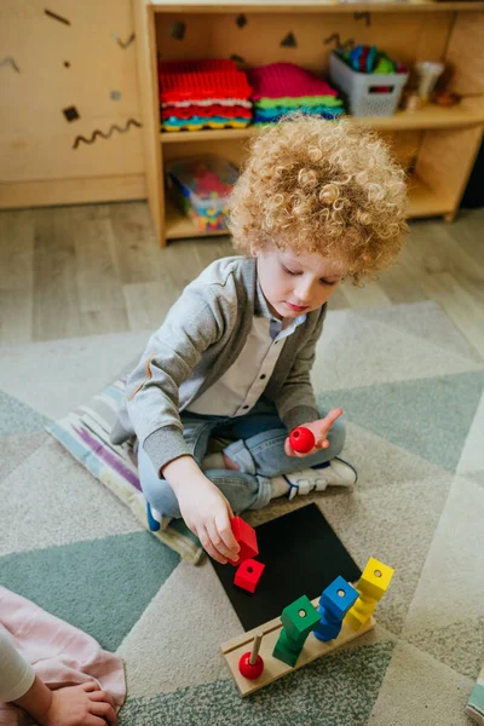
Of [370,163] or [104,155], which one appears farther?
[104,155]

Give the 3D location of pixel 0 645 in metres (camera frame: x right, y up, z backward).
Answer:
(-0.29, -0.34, -0.64)

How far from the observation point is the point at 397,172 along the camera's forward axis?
80 centimetres

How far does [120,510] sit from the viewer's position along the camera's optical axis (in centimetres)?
101

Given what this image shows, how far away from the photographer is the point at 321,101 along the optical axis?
1.57 metres

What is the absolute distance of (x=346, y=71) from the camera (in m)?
1.60

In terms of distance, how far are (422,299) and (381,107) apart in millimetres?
610

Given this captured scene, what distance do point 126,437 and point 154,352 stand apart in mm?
275

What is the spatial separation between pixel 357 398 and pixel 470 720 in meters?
0.66

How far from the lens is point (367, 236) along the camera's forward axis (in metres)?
0.74

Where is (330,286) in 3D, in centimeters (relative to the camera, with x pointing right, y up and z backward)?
(13, 11, -77)

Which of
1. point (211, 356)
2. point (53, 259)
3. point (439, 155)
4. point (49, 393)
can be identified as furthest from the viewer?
point (439, 155)

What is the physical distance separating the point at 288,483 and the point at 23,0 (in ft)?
4.84

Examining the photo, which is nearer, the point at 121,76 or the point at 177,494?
the point at 177,494

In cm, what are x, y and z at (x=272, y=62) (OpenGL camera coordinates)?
(10, 95, -168)

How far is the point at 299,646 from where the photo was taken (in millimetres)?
781

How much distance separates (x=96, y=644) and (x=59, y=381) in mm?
615

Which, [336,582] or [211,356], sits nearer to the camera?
[336,582]

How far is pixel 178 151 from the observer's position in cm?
181

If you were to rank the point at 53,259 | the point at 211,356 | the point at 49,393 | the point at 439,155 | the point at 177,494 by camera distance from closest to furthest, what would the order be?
the point at 177,494
the point at 211,356
the point at 49,393
the point at 53,259
the point at 439,155

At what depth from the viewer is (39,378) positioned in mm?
1252

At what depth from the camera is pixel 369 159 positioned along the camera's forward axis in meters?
0.76

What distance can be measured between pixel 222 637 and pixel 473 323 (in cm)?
111
